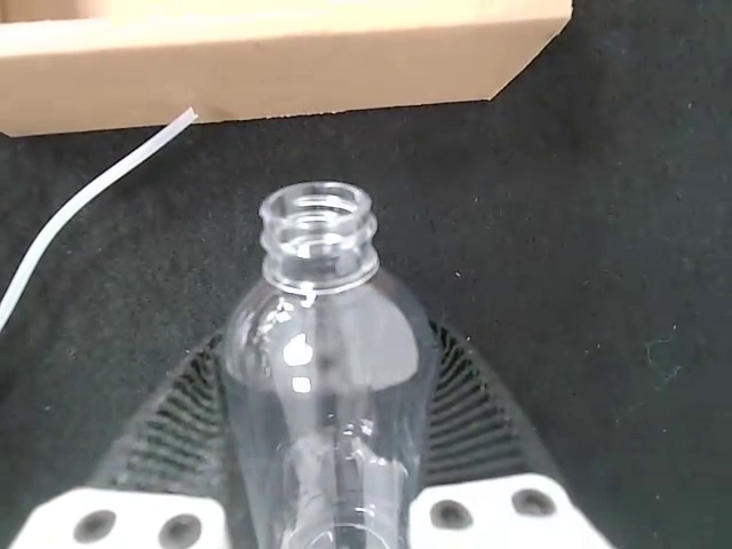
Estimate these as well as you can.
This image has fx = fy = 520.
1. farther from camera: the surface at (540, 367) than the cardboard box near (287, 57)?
Yes.
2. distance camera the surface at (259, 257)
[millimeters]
About 167 mm.
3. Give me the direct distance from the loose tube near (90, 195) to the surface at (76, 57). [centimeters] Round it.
Roughly 5 cm.
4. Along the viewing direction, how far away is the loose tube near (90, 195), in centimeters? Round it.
It's roughly 15 cm from the lens.
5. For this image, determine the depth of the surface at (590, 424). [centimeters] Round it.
Roughly 17 cm from the viewpoint.
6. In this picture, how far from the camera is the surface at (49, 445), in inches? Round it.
About 6 in.
